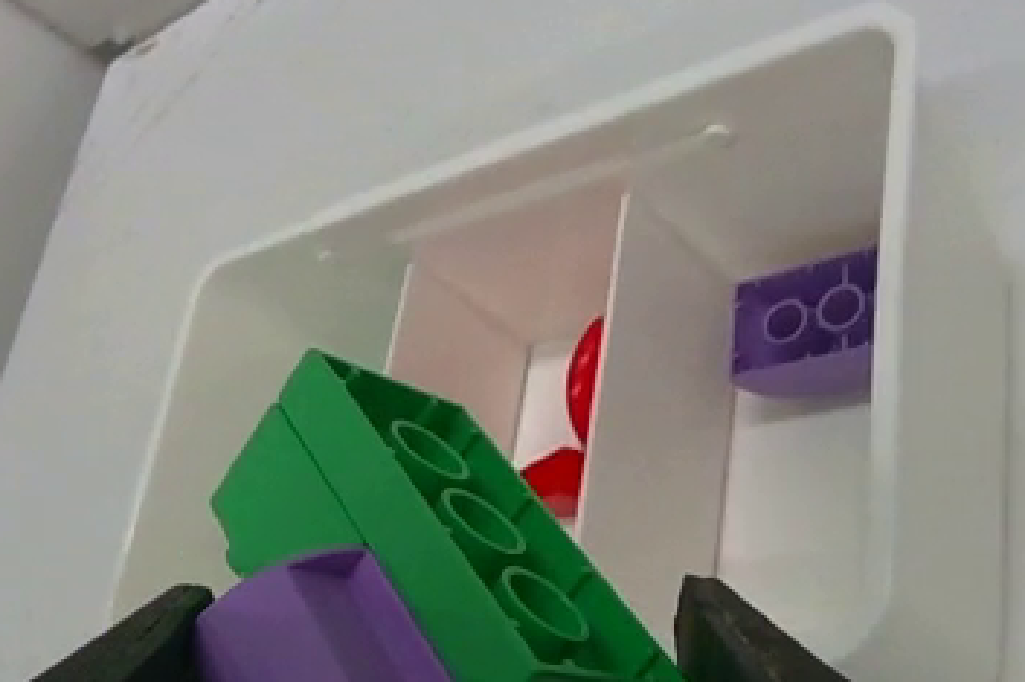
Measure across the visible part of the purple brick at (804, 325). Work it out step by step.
Actual size ≈ 3.6 cm
Opposite edges: (804, 265), (804, 396)
Size in pixels = 396 − 265 = 131 px
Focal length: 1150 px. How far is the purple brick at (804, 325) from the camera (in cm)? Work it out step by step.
Depth = focal length × actual size ÷ size in pixels = 1150 × 3.6 ÷ 131 = 31.6 cm
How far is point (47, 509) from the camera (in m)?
0.638
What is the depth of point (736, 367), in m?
0.314
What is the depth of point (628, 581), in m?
0.286
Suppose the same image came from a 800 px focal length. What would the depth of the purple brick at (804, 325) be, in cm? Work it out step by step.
Depth = focal length × actual size ÷ size in pixels = 800 × 3.6 ÷ 131 = 22.0 cm
